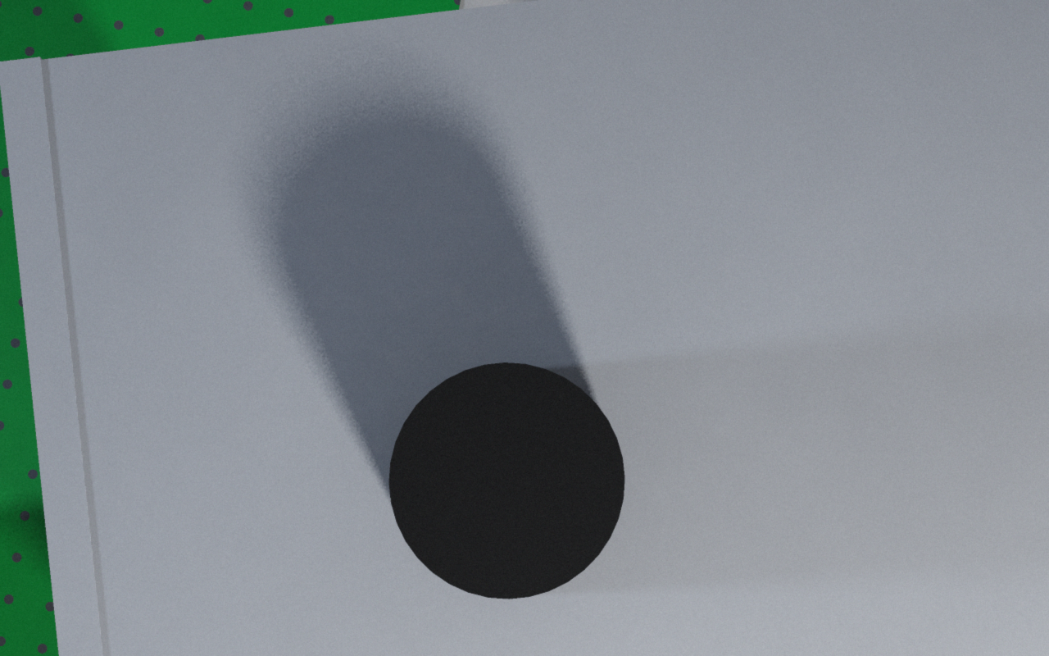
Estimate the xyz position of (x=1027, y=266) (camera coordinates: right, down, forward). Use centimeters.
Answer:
(10.6, -1.3, 50.7)

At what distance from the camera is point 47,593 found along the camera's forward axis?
82.0 centimetres

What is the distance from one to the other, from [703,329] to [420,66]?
0.268ft

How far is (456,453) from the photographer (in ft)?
1.558

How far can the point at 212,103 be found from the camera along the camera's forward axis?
0.510m

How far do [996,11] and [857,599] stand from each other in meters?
0.128

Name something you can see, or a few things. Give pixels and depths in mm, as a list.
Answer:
- cylinder [506, 480]: 474 mm

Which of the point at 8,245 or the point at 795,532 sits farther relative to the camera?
the point at 8,245

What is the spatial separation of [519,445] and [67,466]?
99 millimetres

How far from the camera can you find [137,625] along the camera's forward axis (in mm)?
501

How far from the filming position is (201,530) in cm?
50.2

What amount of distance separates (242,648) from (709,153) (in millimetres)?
142

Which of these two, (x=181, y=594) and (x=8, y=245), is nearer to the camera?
(x=181, y=594)

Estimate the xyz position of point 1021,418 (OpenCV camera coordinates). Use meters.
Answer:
(0.104, 0.019, 0.504)

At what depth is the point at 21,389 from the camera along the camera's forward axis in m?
0.826

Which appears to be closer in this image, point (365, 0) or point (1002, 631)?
point (1002, 631)

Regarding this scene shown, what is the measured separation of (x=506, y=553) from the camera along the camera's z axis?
0.473m

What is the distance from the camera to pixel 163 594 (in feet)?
1.644
